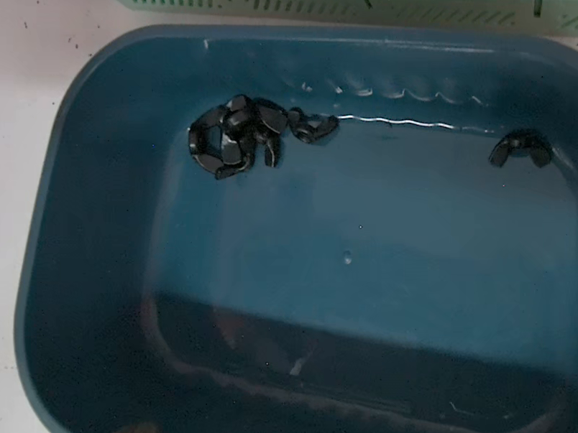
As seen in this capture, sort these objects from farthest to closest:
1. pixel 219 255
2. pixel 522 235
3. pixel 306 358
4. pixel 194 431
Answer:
1. pixel 219 255
2. pixel 306 358
3. pixel 194 431
4. pixel 522 235

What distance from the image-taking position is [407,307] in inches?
8.90

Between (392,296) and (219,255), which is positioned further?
(219,255)

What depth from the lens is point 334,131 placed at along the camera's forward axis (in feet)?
0.825

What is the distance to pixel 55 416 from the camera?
0.231 m

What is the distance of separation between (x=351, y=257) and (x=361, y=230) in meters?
0.013

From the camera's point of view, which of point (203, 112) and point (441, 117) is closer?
point (441, 117)

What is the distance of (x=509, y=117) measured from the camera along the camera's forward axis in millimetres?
202

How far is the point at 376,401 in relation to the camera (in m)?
0.229

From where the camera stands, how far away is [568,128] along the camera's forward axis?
0.183 meters

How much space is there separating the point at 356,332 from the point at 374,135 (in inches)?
3.60

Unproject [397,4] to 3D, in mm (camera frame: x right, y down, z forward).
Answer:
(54, -97, 227)

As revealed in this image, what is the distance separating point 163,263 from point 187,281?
0.018 meters

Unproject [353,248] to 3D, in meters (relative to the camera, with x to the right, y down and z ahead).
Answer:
(0.034, 0.015, 0.242)

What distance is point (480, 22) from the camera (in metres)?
0.219

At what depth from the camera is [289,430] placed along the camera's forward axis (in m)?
0.235

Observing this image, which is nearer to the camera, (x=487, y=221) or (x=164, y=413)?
(x=487, y=221)

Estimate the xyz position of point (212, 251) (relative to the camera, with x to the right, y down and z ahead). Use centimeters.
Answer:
(-3.7, 1.7, 27.8)

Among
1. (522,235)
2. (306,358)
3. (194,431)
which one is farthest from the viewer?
(306,358)

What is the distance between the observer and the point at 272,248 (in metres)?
0.262

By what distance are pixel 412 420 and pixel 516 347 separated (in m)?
0.057

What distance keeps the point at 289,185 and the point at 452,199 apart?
0.087 m

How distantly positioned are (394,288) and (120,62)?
0.541 ft
